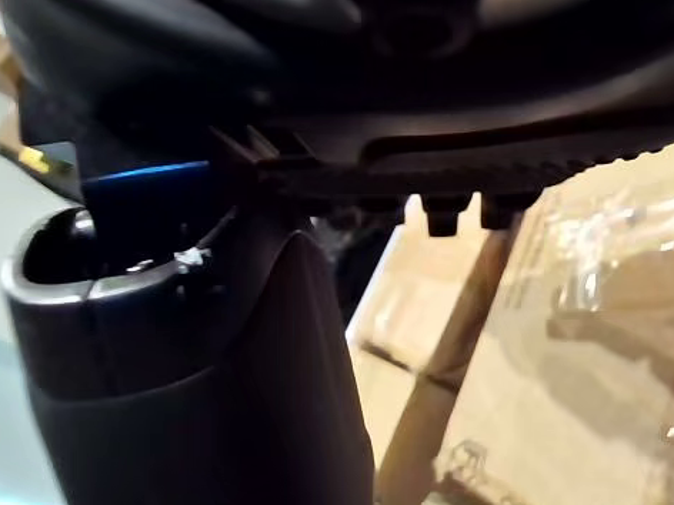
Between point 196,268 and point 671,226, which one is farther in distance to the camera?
point 671,226

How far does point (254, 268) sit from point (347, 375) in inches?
1.16

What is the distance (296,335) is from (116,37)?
43 mm

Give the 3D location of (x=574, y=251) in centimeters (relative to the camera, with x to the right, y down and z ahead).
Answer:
(9.3, 0.0, 16.2)

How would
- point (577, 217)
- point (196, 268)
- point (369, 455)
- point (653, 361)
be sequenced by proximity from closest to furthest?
point (196, 268), point (369, 455), point (653, 361), point (577, 217)

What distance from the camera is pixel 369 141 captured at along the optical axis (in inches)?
2.42

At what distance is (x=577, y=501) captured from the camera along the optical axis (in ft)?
0.390

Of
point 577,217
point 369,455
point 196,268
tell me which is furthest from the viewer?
point 577,217

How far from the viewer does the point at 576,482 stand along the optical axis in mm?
122

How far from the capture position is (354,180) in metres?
0.070

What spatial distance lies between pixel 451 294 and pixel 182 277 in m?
0.178

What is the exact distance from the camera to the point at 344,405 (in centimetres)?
7.2

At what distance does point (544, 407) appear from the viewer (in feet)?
0.466

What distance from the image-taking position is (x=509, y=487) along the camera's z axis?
13.7 centimetres

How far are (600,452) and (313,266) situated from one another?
0.112m

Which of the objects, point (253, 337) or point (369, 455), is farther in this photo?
point (369, 455)

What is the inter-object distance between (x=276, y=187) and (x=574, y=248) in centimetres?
14.1

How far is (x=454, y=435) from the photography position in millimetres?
166

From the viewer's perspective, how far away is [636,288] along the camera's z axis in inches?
5.33

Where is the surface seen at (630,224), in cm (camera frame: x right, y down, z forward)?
(10.5, -1.0, 14.7)

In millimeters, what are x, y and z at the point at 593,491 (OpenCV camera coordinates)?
(73, 68, 117)

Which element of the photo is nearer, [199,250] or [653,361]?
[199,250]
